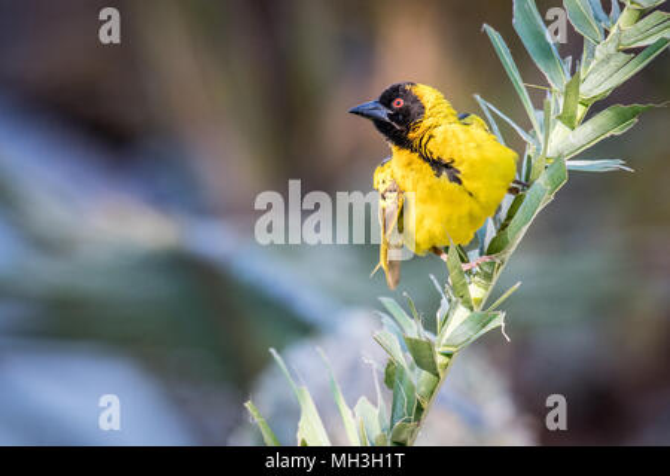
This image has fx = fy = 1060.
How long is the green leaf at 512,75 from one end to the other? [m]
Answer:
0.056 m
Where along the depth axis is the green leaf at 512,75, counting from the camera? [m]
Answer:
0.487 m
